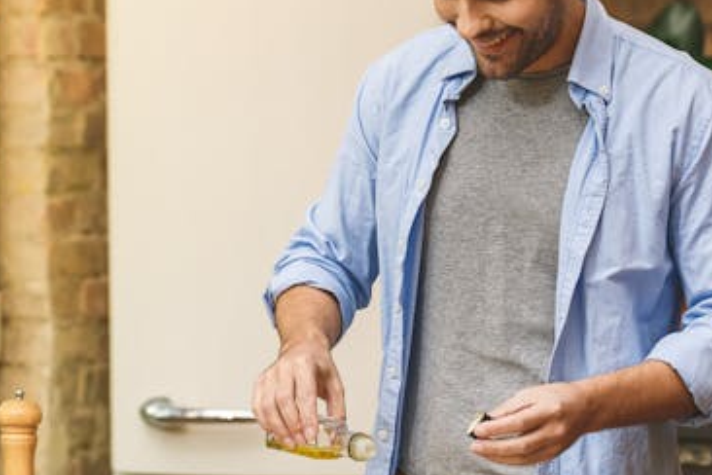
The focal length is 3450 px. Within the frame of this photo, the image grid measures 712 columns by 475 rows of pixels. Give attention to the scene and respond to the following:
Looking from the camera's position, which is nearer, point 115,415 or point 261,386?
point 261,386

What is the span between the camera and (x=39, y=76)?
24.4 feet

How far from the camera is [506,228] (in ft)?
15.0

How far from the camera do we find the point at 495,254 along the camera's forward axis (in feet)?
15.0

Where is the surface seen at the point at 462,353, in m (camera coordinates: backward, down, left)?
(-4.58, 0.15, -0.14)

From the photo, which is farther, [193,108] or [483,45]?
[193,108]

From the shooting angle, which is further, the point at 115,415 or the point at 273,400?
the point at 115,415

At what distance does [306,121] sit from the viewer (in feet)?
22.4

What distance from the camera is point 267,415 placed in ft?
14.1

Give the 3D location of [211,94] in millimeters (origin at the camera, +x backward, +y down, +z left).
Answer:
(-6879, -285, 289)

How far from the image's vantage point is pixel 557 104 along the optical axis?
15.1 ft

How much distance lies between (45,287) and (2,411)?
9.58 feet

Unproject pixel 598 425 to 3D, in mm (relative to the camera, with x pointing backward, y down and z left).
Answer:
(-4155, 226, -292)

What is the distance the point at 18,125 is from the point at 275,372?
321 centimetres

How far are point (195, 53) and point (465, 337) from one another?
94.6 inches

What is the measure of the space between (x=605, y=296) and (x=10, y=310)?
3201 millimetres

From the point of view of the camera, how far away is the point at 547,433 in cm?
400

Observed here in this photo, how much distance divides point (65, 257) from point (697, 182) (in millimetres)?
3213

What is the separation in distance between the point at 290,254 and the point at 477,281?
39 cm

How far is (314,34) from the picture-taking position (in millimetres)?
6808

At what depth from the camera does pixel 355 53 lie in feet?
22.3
